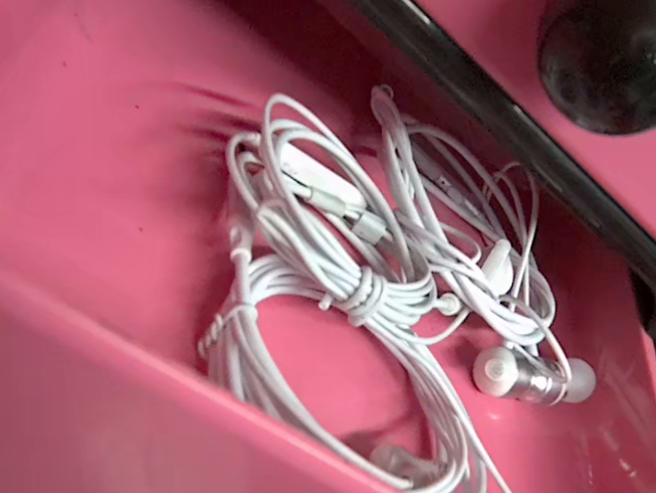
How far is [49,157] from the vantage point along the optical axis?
129 millimetres

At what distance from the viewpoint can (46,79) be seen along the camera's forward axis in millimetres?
131

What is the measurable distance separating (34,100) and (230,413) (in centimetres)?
7.8

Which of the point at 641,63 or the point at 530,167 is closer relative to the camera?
the point at 641,63

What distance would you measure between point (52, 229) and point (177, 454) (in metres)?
0.061

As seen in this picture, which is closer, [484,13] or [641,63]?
[641,63]

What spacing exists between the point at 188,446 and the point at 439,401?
84 mm

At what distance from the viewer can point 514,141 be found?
0.154 m

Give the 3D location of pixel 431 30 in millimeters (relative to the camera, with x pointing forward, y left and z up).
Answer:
(143, -21, 40)

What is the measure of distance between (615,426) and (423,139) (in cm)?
8.7

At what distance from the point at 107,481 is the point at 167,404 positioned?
0.016 meters

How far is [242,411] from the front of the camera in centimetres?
7.7

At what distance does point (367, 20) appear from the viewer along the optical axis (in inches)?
5.60

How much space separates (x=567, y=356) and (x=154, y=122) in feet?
0.404

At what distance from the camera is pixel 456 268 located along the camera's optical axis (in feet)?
0.560

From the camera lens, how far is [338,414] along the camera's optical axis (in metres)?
0.143

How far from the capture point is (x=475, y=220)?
0.637ft

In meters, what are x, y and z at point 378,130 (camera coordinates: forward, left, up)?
(0.189, -0.014, 0.029)

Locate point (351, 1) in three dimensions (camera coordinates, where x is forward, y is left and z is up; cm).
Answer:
(13.9, -0.5, 4.4)

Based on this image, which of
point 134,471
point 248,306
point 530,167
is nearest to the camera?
point 134,471

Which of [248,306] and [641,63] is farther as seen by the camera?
[248,306]

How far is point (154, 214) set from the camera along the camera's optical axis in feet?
0.463

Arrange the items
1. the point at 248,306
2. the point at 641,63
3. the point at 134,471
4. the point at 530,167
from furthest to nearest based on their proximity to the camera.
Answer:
the point at 530,167 → the point at 248,306 → the point at 641,63 → the point at 134,471
